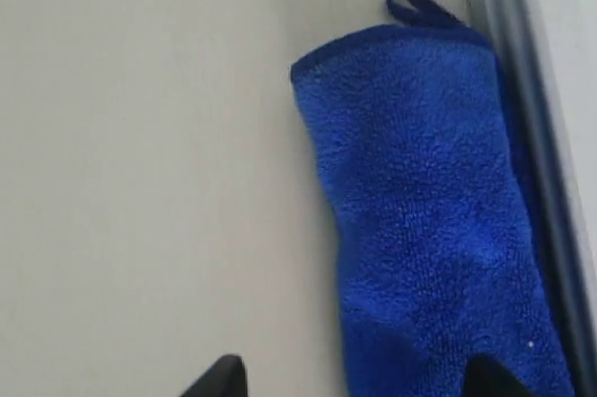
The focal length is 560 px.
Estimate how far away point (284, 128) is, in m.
0.19
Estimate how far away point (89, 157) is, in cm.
18.0
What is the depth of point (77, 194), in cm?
17.9
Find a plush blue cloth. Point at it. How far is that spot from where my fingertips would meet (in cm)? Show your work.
Where the fingertips would meet: at (358, 394), depth ≈ 12.0 cm
Plush blue cloth: at (438, 280), depth ≈ 15.6 cm
Ahead = object depth - fingertip depth = 15.6 - 12.0 = 3.6 cm
Right of the fingertips ≈ 2.2 cm
Down from the fingertips ≈ -2.2 cm
Straight-line distance = √(ahead² + right² + down²) = √(3.6² + 2.2² + (-2.2)²) = 4.8 cm
